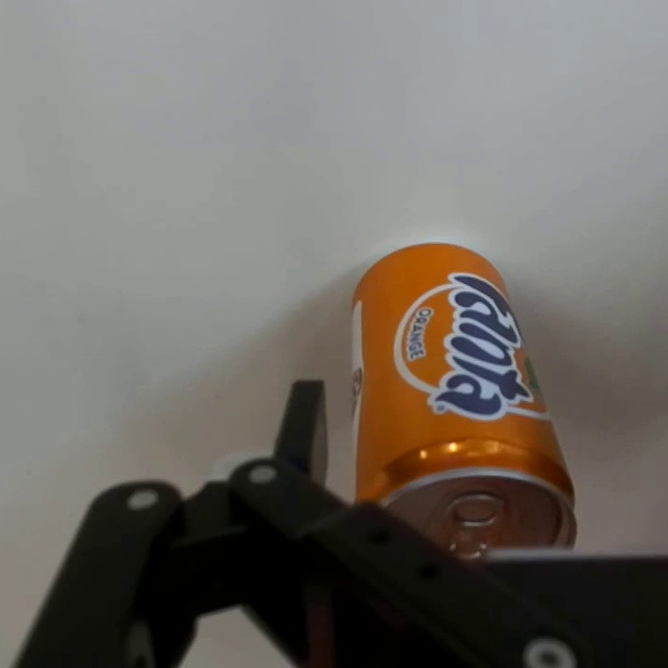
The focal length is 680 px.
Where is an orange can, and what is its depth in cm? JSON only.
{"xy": [462, 469], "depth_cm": 16.0}
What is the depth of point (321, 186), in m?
0.227
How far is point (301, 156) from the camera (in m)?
0.220
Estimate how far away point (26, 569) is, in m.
0.346
